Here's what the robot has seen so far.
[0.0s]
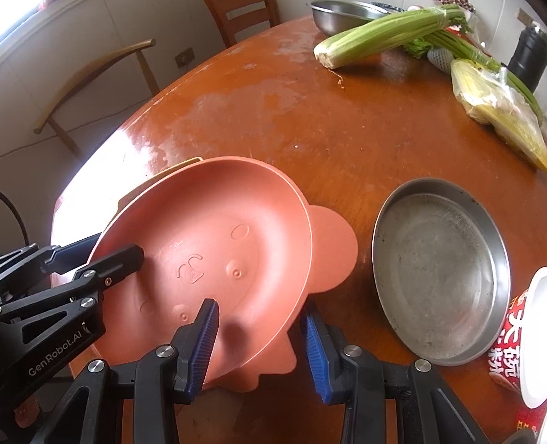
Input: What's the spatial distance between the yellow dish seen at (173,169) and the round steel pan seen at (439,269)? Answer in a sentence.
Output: A string stretched from the yellow dish seen at (173,169) to the round steel pan seen at (439,269) would measure 21.0 centimetres.
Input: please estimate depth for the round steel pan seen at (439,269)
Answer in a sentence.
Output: The camera's distance to the round steel pan seen at (439,269) comes out to 14.4 centimetres.
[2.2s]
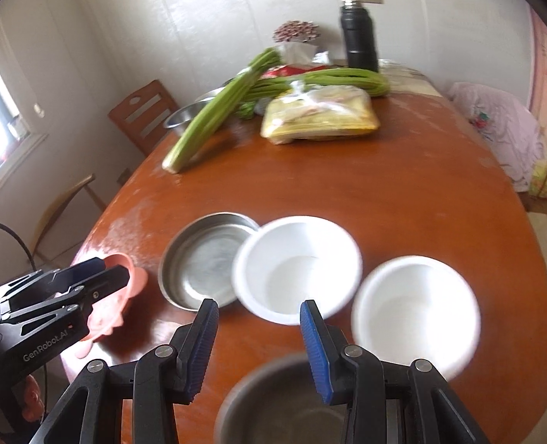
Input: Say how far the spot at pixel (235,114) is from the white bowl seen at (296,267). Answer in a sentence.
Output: The direct distance between the spot at pixel (235,114) and the white bowl seen at (296,267) works out to 52.3 centimetres.
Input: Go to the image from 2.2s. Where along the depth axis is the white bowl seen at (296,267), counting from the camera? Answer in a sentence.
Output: The camera's distance to the white bowl seen at (296,267) comes out to 25.0 centimetres.
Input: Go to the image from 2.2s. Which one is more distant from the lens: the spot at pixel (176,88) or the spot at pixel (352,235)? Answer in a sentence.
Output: Depth comparison of the spot at pixel (176,88) and the spot at pixel (352,235): the farther is the spot at pixel (176,88).
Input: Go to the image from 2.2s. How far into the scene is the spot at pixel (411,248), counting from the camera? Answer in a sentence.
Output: The distance from the camera to the spot at pixel (411,248) is 24.1 centimetres.
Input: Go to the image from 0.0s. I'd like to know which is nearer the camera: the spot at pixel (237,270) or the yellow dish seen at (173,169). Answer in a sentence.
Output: From the camera's viewpoint, the closer of the spot at pixel (237,270) and the yellow dish seen at (173,169) is the spot at pixel (237,270).
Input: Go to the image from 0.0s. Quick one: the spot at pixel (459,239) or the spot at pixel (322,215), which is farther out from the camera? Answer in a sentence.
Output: Out of the spot at pixel (322,215) and the spot at pixel (459,239), the one further from the camera is the spot at pixel (459,239).
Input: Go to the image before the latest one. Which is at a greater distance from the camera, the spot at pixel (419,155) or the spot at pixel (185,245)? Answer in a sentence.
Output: Seen from the camera, of the spot at pixel (419,155) and the spot at pixel (185,245) the further one is the spot at pixel (419,155).
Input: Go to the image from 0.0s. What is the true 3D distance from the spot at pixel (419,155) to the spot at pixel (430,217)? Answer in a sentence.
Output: The estimated distance from the spot at pixel (430,217) to the spot at pixel (419,155) is 7.1 centimetres.
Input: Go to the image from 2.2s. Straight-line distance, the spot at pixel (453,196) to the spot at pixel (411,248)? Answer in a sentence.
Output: The spot at pixel (453,196) and the spot at pixel (411,248) sit about 12.6 centimetres from each other.
